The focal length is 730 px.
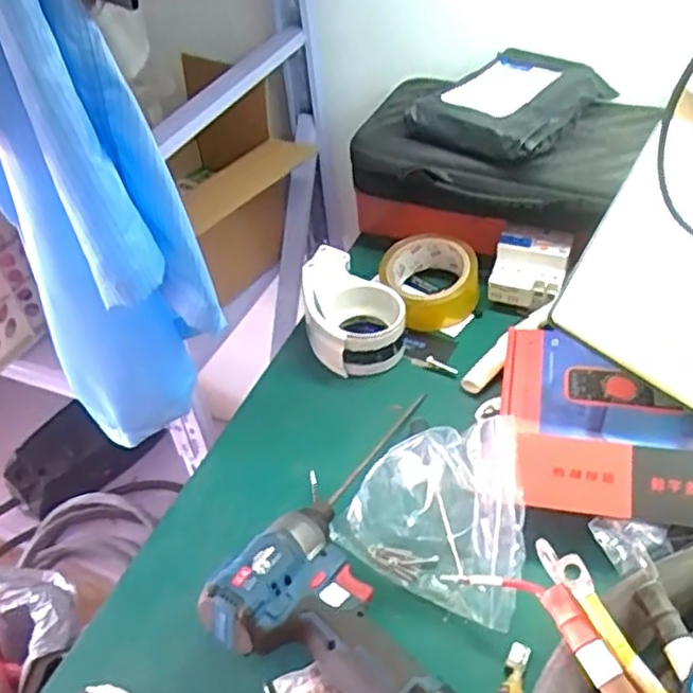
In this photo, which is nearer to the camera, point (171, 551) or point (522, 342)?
point (171, 551)

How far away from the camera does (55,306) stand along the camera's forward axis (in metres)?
0.626

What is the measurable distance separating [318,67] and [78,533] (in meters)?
1.020

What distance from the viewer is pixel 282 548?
527mm

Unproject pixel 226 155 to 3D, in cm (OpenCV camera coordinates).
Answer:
(-17.1, -27.2, 103.6)

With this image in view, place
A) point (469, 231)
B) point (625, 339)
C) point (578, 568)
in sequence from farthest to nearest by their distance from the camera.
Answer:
point (469, 231) > point (625, 339) > point (578, 568)

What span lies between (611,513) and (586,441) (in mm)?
59

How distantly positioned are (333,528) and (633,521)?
0.230m

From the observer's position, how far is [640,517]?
550 mm

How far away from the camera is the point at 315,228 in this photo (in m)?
1.098

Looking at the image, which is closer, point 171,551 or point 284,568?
point 284,568

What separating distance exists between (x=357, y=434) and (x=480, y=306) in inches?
8.48

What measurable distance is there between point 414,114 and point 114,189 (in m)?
0.363

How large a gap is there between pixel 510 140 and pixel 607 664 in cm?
47.5

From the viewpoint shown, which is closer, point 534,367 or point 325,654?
point 325,654

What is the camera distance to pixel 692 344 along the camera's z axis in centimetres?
58.8

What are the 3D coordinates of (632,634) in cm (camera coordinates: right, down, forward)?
(18.3, 18.5, 46.8)

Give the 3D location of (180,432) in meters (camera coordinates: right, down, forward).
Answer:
(-0.208, 0.108, 0.915)

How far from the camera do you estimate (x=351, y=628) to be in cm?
49.0

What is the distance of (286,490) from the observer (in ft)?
2.145

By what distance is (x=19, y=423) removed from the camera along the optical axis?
158.4 centimetres

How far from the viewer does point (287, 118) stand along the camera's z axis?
1.009 metres

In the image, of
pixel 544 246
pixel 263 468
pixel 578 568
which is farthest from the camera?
pixel 544 246
